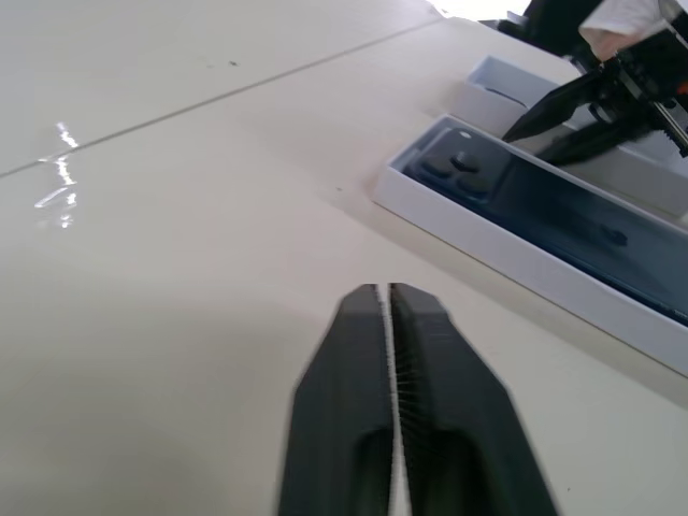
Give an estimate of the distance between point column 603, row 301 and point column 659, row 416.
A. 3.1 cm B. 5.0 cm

B. 5.0 cm

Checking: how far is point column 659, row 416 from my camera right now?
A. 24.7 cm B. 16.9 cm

B. 16.9 cm

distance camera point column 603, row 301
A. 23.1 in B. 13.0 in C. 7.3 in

C. 7.3 in

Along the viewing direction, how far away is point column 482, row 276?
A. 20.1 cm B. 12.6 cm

A. 20.1 cm

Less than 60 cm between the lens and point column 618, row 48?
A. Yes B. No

A. Yes

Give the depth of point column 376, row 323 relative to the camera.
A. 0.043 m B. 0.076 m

B. 0.076 m

